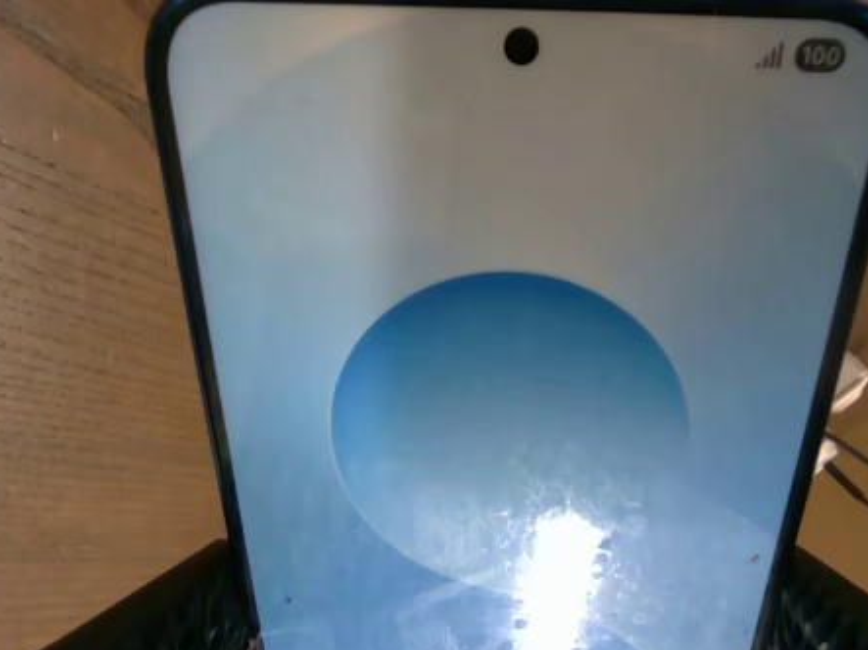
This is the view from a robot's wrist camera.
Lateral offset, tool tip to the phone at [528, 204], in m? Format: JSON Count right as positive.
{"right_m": 0.003}
